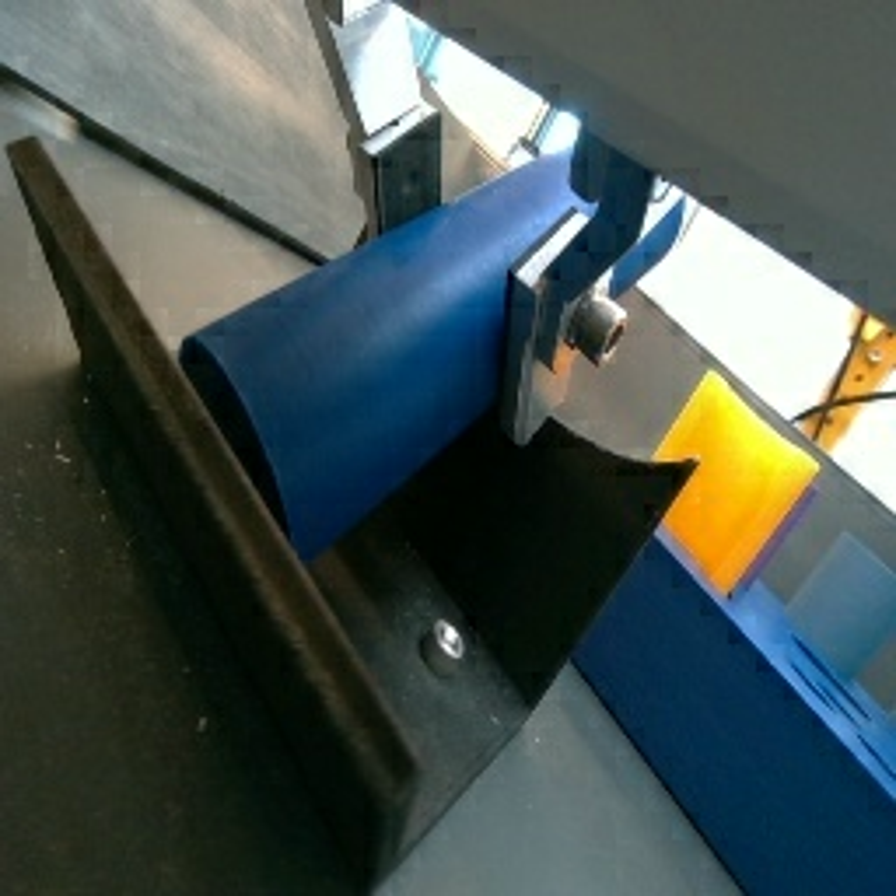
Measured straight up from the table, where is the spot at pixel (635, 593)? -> 33 millimeters
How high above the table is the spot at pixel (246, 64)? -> 58 millimeters
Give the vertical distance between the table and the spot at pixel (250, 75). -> 55 millimeters
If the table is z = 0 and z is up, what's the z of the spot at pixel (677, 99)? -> 98 millimeters
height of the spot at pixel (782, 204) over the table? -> 96 millimeters
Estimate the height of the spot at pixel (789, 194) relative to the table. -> 97 millimeters
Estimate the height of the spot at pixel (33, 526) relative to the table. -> 0 millimeters
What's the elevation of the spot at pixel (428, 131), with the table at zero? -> 84 millimeters
